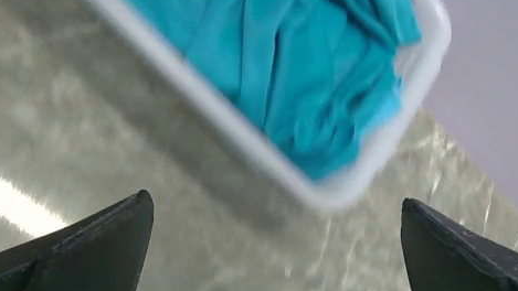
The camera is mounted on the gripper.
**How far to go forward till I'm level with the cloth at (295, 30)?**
Estimated 18.9 cm.

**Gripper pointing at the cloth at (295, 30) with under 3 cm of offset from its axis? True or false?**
false

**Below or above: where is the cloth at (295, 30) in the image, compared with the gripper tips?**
In the image, the cloth at (295, 30) is above the gripper tips.

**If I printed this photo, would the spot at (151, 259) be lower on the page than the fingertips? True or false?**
True.

